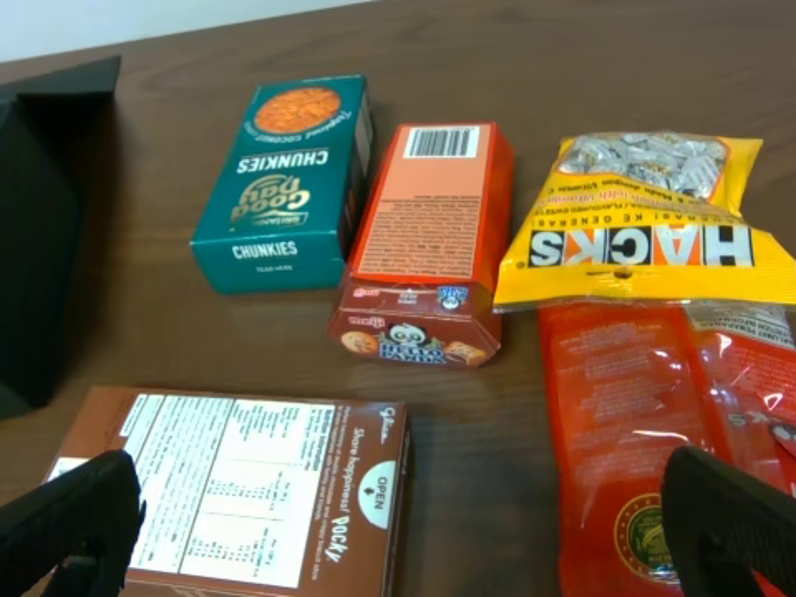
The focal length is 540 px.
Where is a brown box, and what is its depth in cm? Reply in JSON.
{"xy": [413, 314], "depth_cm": 23.3}
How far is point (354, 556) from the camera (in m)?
0.19
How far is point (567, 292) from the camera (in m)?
0.23
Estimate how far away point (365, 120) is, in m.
0.35
